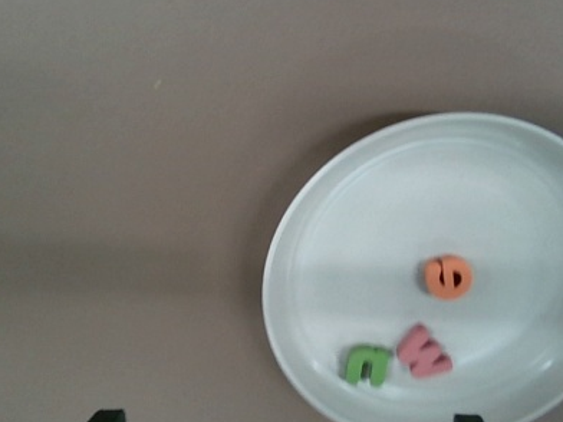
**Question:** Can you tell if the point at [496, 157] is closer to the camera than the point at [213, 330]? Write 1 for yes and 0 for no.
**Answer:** 1

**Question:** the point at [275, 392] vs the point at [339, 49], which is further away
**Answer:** the point at [275, 392]

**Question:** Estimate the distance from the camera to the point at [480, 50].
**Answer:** 0.271 m

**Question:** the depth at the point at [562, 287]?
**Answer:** 0.300 m

